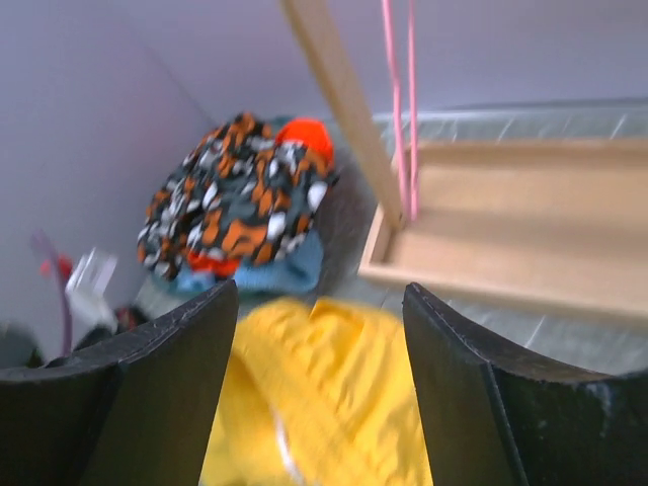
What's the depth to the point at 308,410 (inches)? 15.2
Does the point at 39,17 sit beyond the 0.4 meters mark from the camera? Yep
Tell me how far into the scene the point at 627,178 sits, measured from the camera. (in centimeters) 52.1
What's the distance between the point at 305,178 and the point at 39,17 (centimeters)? 51.2
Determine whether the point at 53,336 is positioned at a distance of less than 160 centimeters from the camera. Yep
